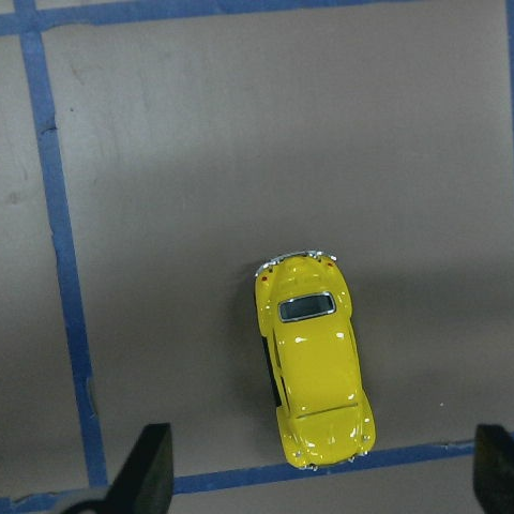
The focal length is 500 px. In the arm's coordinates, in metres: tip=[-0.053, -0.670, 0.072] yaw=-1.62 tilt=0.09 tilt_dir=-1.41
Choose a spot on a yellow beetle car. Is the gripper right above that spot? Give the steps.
Yellow beetle car: pixel (313, 363)
Where the gripper would land: (295, 370)
Error right in the image ≈ 0.008 m
Error up in the image ≈ 0.002 m
Image right, in the arm's axes = (cos(yaw), sin(yaw)) = (cos(-1.62), sin(-1.62)) = (-0.049, -0.999)
Image up, in the arm's axes = (-sin(yaw), cos(yaw)) = (0.999, -0.049)
Move = error right × image right + error up × image up = 0.008 × (-0.049, -0.999) + 0.002 × (0.999, -0.049) = (0.002, -0.008) m
Goal = tip + move = (-0.053, -0.670) + (0.002, -0.008) = (-0.051, -0.678) m
Length of the move = √(0.002² + (-0.008)²) = 0.008 m
Lined up (within 0.02 m)? 0.008 < 0.02, so yes
